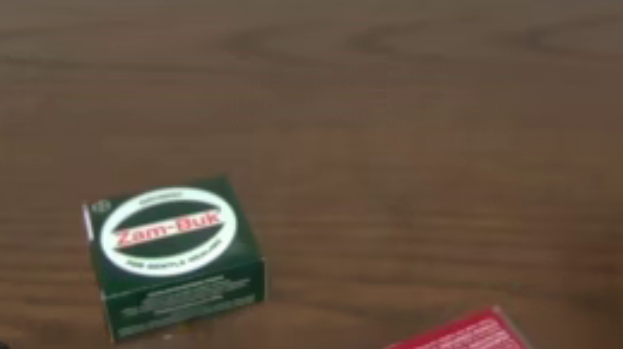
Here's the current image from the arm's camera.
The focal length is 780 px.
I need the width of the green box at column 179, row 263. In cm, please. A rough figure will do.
That'd be about 6 cm.
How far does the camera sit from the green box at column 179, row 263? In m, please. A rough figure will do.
0.31 m or so.
